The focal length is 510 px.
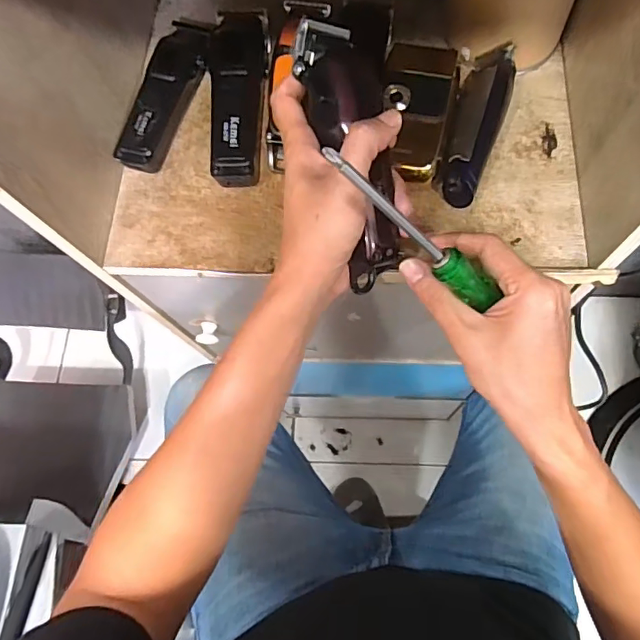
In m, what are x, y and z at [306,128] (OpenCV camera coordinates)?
(-0.008, -0.128, 0.343)

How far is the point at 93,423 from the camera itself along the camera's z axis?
1131mm

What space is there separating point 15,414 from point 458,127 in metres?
1.10

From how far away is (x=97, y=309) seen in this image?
3.512 ft

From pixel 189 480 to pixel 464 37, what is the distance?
41.0 centimetres

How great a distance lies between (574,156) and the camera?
40.2cm

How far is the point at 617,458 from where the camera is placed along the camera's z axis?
108.4 centimetres

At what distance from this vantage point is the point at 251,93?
0.41 metres

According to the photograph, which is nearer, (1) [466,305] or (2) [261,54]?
(1) [466,305]

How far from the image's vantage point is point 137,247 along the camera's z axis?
0.42m

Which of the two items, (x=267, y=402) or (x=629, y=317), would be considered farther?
(x=629, y=317)

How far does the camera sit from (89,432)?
112.7 centimetres

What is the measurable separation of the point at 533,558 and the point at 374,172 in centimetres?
49.1

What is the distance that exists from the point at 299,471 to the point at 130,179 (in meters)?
0.42

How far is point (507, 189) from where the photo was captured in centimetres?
40.2

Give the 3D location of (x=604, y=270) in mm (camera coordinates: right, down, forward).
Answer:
(208, -36, 356)

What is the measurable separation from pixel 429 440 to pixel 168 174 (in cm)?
93.2

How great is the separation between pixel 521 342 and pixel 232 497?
0.743ft

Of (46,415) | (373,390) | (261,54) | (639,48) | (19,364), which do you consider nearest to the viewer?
(639,48)

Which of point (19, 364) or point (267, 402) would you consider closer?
point (267, 402)

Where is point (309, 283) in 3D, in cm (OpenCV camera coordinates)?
(-0.5, -2.4, 33.5)

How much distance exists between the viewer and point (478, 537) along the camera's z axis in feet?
1.92

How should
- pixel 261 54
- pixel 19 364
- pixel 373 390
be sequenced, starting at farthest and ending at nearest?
1. pixel 19 364
2. pixel 373 390
3. pixel 261 54
